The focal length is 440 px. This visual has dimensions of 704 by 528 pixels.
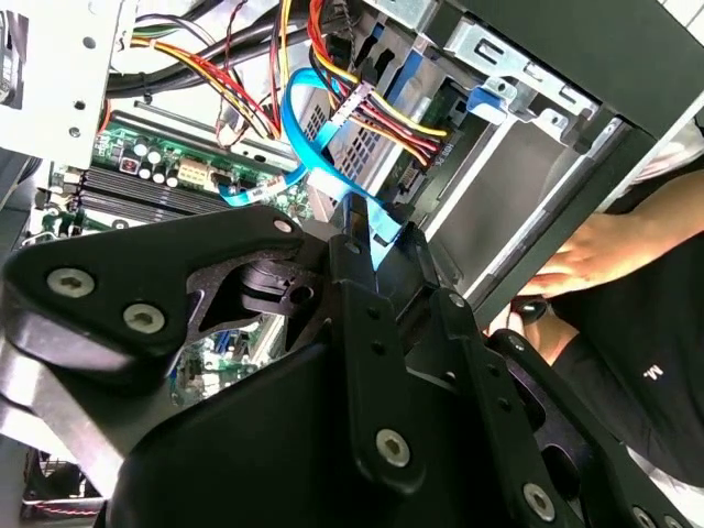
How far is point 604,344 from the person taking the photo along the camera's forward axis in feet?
2.103

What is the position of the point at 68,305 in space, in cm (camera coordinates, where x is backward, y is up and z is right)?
(-6.3, -0.6, -4.2)

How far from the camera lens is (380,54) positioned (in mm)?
239

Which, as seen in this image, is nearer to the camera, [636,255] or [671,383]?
[636,255]

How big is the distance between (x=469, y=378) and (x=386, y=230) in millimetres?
72

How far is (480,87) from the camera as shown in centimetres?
18.1

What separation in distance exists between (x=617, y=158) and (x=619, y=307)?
512mm

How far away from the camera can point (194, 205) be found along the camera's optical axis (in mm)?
331

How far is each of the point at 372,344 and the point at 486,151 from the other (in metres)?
0.151

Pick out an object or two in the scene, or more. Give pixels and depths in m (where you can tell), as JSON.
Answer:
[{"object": "disk", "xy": [517, 165], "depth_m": 0.263}, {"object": "blue cable", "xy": [317, 156]}]

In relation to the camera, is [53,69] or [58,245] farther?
[53,69]

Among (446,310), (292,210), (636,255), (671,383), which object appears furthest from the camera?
(671,383)

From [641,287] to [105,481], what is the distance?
0.698 m

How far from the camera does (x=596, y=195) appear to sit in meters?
0.214

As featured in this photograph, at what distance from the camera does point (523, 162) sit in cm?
25.9

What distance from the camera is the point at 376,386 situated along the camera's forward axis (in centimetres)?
7.4

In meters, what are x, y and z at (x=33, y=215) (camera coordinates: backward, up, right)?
(-0.316, 0.035, -0.233)

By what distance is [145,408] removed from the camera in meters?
0.067
